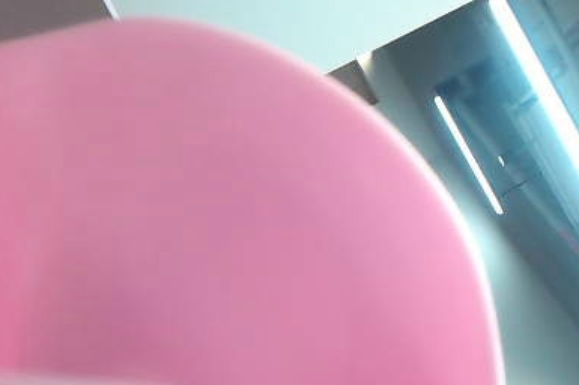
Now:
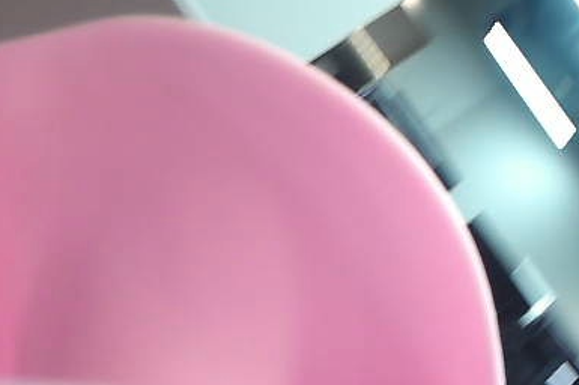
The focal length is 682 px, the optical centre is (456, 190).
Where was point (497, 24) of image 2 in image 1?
[438, 95]
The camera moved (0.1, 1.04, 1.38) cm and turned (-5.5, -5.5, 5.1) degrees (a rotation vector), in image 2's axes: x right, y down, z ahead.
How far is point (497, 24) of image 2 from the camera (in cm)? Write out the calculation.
In image 1: (438, 95)
Lens distortion: small
Without the rotation = (438, 95) rotated by (5.5, 5.5, -5.1) degrees = (492, 26)
Disparity in x = 492 - 497 = -5 px, too small to triangulate
Depth ≈ 604.2 cm
